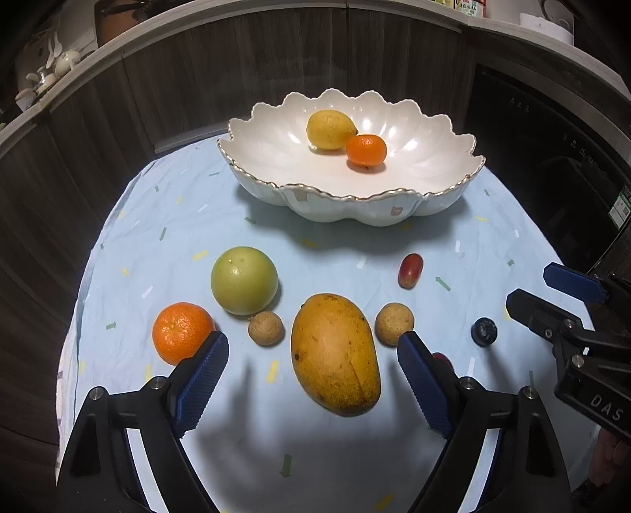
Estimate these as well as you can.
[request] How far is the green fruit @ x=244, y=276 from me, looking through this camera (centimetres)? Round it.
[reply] Approx. 15 cm.
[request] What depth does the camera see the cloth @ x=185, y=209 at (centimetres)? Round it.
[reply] Approx. 25 cm.
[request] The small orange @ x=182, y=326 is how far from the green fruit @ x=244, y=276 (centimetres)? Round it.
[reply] Approx. 5 cm.
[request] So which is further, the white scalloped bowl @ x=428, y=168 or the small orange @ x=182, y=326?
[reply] The white scalloped bowl.
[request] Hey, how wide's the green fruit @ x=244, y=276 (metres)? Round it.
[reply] Approx. 0.05 m.
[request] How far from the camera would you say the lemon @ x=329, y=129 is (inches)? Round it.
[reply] Approx. 10 in.
